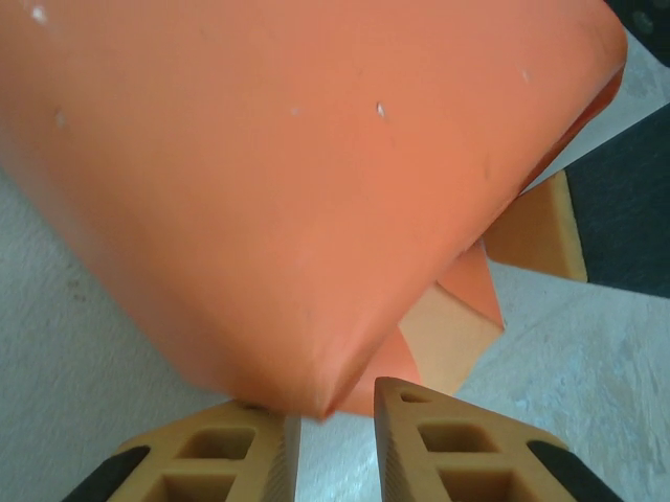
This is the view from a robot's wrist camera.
(1) Determine whether the surface at (75, 481) is positioned at a distance of less than 7 centimeters from the camera. True or false?
Solution: False.
(2) what depth is the surface at (542, 227) at
A rough figure will do.
Solution: ~13 centimeters.
(3) I want to know how far the surface at (559, 343) is from the camera. A rough figure will do.
Solution: ~19 centimeters.
(4) how far away is the surface at (615, 362) from the camera in this shot
A rough figure will do.
Solution: ~21 centimeters.
